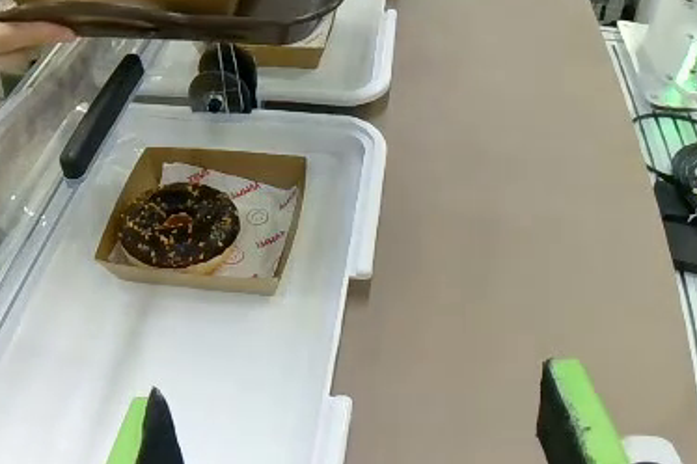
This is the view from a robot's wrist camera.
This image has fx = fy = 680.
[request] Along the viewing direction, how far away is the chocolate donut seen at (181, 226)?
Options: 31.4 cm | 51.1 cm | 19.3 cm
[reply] 51.1 cm
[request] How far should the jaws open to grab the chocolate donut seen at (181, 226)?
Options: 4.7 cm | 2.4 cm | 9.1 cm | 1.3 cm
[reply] 9.1 cm
